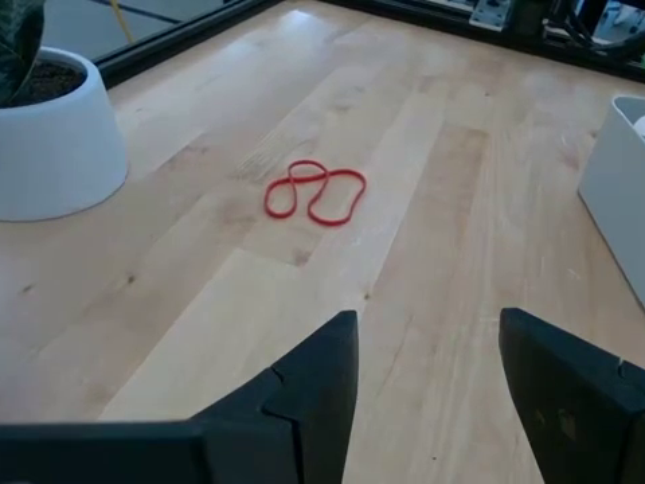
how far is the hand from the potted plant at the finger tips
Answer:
25.7cm, roughly.
